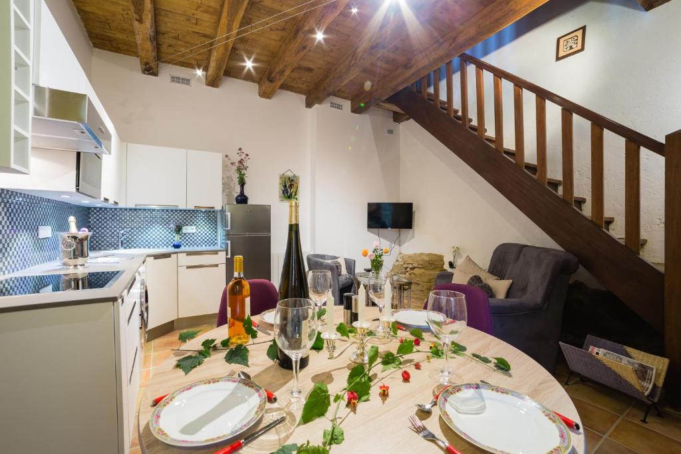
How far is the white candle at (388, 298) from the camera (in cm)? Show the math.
Endpoints: (388, 278), (387, 317)
True span ≈ 14.7 cm
Span in the image = √((388 - 387)² + (317 - 278)²) = 39 px
Focal length ≈ 300 px
Distance from the camera = focal length · true span / span in the image = 300 · 14.7 / 39 = 113.1 cm
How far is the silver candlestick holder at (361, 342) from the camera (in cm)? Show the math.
Endpoints: (362, 319), (359, 363)
True span ≈ 14.5 cm
Span in the image = √((362 - 359)² + (363 - 319)²) = 44 px
Distance from the camera = focal length · true span / span in the image = 300 · 14.5 / 44 = 98.9 cm
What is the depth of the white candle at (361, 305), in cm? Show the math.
Endpoints: (361, 284), (361, 321)
True span ≈ 13.9 cm
Span in the image = 321 - 284 = 37 px
Distance from the camera = focal length · true span / span in the image = 300 · 13.9 / 37 = 112.7 cm
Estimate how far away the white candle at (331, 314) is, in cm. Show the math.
Endpoints: (329, 291), (331, 338)
True span ≈ 15.3 cm
Span in the image = √((331 - 329)² + (338 - 291)²) = 47 px
Distance from the camera = focal length · true span / span in the image = 300 · 15.3 / 47 = 97.7 cm
